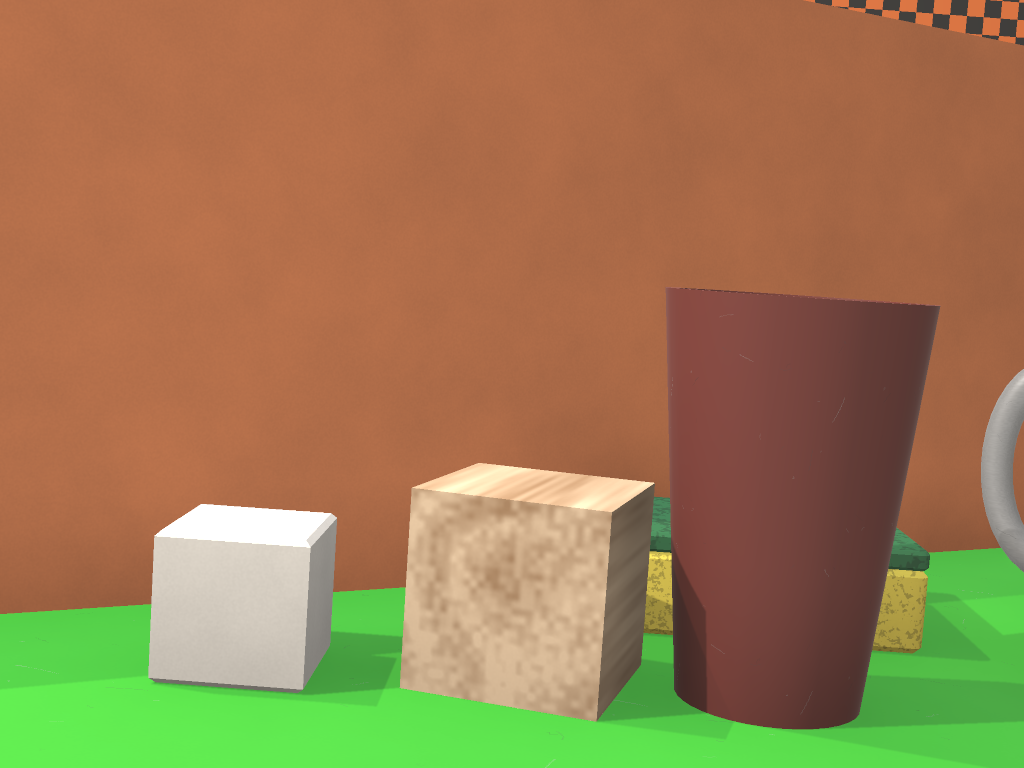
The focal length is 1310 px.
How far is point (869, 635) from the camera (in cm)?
33.7
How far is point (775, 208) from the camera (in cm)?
50.7
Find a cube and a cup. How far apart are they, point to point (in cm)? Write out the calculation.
Cube: pixel (242, 598), depth ≈ 33.0 cm
Cup: pixel (786, 494), depth ≈ 31.9 cm
Gap in the image plane ≈ 13.7 cm
Depth gap = 33.0 - 31.9 = 1.1 cm
Distance = √(gap in the image plane² + depth gap²) = √(13.7² + 1.1²) = 13.7 cm
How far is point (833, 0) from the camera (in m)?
2.890
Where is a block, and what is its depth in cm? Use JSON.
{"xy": [526, 588], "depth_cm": 33.0}
